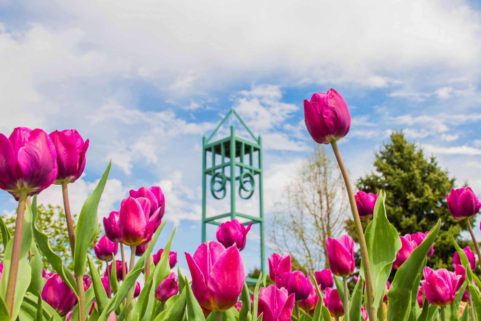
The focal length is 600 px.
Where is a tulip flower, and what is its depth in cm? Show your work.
Pixel: (216, 275)
Opposite edges: (211, 241), (221, 310)
Size in the image = √((221 - 211)² + (310 - 241)²) = 70 px
Real size ≈ 6.7 cm
Distance = focal length · real size / size in the image = 600 · 6.7 / 70 = 57.4 cm
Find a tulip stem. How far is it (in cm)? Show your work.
Pixel: (15, 252)
Opposite edges: (10, 315), (23, 190)
Size in the image = √((23 - 10)² + (315 - 190)²) = 126 px
Real size ≈ 11.3 cm
Distance = focal length · real size / size in the image = 600 · 11.3 / 126 = 53.8 cm
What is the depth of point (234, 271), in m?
0.574
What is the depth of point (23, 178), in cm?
58.4
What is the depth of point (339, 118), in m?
0.727
